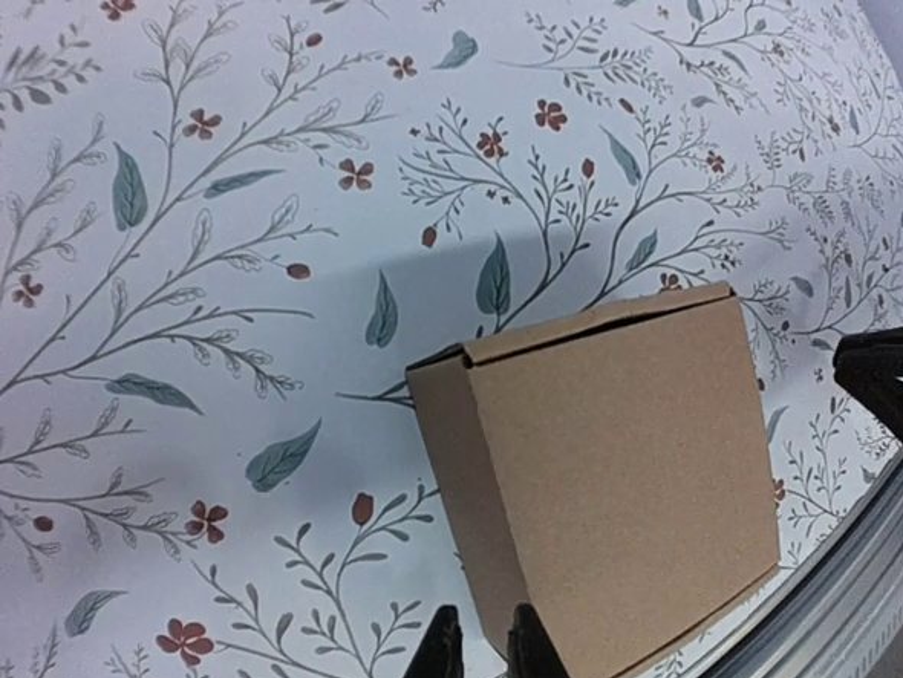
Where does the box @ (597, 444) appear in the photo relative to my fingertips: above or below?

above

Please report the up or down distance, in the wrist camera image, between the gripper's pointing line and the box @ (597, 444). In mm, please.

9 up

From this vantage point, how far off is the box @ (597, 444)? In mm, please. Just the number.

137

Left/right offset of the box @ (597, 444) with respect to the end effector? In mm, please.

30 to the right

